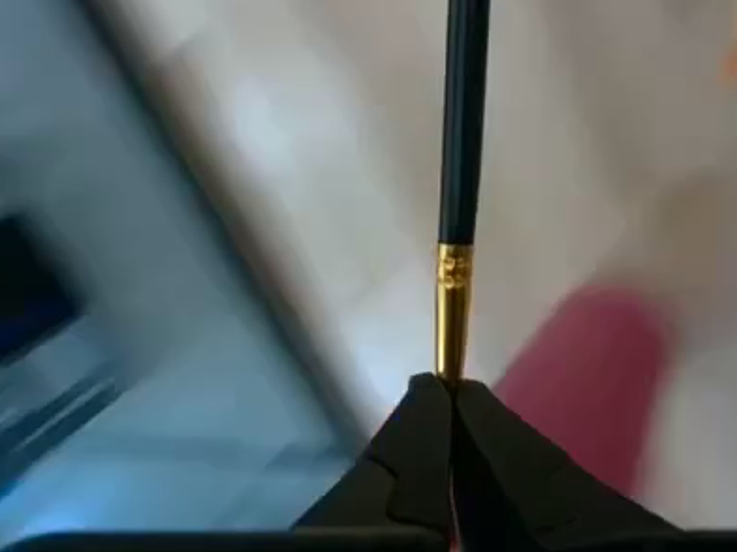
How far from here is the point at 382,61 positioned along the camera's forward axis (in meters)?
0.279

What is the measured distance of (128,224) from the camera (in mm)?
2101

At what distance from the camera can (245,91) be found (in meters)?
0.335

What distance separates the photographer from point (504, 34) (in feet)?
0.797

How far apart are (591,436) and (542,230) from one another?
0.354 ft

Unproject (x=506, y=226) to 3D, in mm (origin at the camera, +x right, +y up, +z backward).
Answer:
(65, 23, -285)

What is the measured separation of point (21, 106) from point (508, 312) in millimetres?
2256

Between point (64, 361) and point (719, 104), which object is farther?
point (64, 361)

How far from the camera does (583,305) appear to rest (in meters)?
0.265

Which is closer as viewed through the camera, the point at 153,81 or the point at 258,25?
the point at 258,25

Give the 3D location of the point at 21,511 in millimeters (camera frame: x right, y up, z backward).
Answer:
(-2340, -1595, -4109)

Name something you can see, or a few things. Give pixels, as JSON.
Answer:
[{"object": "black handle", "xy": [465, 85]}]

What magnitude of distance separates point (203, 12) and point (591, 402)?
0.270 metres

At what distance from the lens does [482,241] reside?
0.974ft

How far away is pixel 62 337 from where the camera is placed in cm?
274.7

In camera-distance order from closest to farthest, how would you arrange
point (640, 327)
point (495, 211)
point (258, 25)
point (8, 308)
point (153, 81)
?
point (640, 327) < point (495, 211) < point (258, 25) < point (153, 81) < point (8, 308)

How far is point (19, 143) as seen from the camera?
2238mm

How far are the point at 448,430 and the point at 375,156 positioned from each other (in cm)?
24.1
